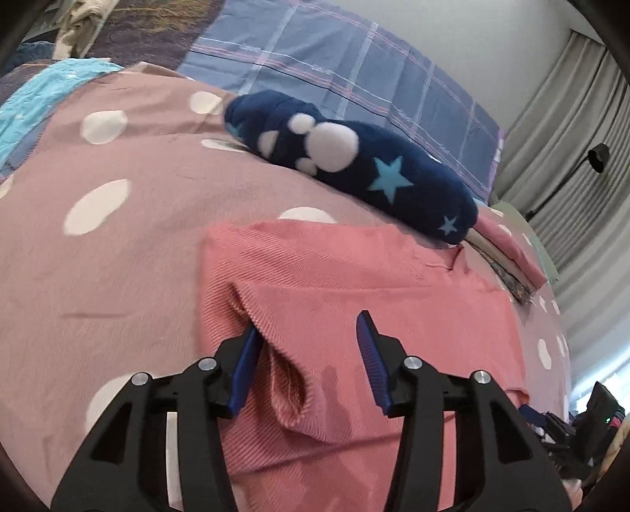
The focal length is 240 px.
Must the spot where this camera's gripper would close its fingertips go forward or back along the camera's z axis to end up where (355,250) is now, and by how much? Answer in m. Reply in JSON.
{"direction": "forward", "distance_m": 0.075}

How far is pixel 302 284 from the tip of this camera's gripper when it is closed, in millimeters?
32

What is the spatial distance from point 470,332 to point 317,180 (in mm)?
254

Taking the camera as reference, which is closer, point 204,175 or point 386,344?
point 386,344

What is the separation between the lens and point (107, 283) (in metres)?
0.108

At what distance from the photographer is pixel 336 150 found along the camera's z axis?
26.3 cm

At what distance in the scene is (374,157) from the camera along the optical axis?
0.259 metres

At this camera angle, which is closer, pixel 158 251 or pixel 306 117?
pixel 158 251

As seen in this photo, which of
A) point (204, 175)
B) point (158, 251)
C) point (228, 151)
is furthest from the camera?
point (228, 151)

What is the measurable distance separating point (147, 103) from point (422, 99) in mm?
947

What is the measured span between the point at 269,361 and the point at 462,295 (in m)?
0.238

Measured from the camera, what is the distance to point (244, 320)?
0.397 feet

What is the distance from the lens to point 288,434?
0.092 m

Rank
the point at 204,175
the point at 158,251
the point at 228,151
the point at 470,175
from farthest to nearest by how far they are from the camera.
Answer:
the point at 470,175 > the point at 228,151 > the point at 204,175 > the point at 158,251

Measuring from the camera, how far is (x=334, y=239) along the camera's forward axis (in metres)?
0.202

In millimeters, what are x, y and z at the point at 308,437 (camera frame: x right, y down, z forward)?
(-2, 88, 95)

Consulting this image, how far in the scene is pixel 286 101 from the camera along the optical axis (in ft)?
0.872

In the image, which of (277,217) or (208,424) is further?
(277,217)

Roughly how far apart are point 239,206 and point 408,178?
0.192 metres

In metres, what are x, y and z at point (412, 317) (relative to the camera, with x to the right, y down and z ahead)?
(0.082, 0.049, 0.185)

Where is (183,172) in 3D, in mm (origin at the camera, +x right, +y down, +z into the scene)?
(-121, -79, 195)

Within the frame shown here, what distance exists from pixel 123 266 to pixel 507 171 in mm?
1797

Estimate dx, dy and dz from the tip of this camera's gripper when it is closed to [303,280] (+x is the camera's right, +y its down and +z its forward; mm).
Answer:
(-6, -20, 29)

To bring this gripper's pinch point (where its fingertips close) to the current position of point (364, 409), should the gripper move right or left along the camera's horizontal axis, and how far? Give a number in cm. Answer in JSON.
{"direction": "right", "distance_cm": 3.0}

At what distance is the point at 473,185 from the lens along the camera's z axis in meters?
0.977

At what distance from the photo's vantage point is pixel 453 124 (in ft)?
2.743
